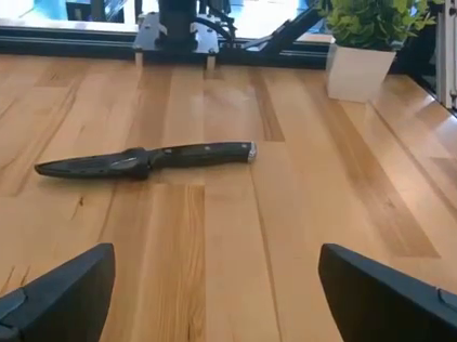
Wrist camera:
The gap from the gripper tips to the black-handled knife is around 21.3 centimeters.
